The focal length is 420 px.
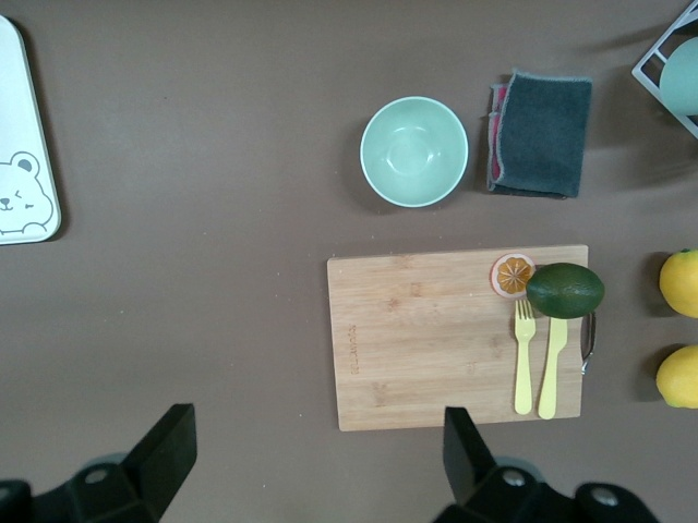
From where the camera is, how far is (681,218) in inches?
20.97

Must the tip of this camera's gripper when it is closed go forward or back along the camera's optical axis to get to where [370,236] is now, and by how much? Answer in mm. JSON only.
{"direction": "forward", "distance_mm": 375}

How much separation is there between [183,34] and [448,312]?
46.8cm

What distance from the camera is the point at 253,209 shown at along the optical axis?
0.534 metres

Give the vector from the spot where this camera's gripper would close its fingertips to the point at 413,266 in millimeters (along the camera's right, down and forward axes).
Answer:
(89, -56, 367)

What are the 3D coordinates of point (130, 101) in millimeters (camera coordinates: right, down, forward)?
(-270, -197, 511)

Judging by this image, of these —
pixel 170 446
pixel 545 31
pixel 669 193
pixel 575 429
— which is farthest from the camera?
pixel 575 429

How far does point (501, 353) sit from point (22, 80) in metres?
0.681

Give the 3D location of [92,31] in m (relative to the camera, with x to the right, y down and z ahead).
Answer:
(-0.308, -0.276, 0.496)

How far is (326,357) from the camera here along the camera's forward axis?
22.39 inches

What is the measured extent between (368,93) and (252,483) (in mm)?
557

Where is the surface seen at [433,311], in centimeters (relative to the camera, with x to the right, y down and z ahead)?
(10.5, 6.1, 54.1)

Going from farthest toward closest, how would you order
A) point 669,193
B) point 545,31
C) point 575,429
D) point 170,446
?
point 575,429 → point 669,193 → point 545,31 → point 170,446

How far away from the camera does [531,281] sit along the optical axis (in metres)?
0.504

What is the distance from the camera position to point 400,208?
533 millimetres

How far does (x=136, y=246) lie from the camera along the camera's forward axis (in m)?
0.543

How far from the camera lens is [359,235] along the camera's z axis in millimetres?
539

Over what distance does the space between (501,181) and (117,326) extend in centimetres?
52.5

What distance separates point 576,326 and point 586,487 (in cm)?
50.3

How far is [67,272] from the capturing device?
1.802 feet

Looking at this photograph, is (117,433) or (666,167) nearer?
(666,167)

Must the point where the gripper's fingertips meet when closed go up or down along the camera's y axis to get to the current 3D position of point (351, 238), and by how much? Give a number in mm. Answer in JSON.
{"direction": "up", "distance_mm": 92}

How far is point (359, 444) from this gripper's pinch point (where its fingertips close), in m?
0.471

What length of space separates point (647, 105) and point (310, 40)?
1.360ft

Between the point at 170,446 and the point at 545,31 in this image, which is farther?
the point at 545,31

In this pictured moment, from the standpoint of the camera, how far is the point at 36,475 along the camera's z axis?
1.970 feet

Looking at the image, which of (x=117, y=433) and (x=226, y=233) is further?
(x=117, y=433)
